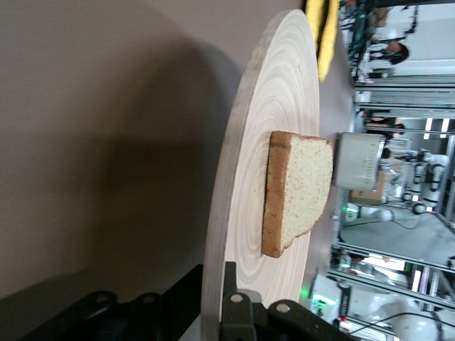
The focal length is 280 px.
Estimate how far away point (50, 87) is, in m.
0.124
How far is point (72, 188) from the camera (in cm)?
14.1
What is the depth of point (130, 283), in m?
0.188
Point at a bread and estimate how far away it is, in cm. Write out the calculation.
Location: (301, 160)
Endpoints: (294, 238), (302, 136)
Apparent size = √((302 - 294)² + (238 - 136)²) = 102 px
Actual size ≈ 8.2 cm
Depth = focal length × actual size / apparent size = 280 × 8.2 / 102 = 22.5 cm
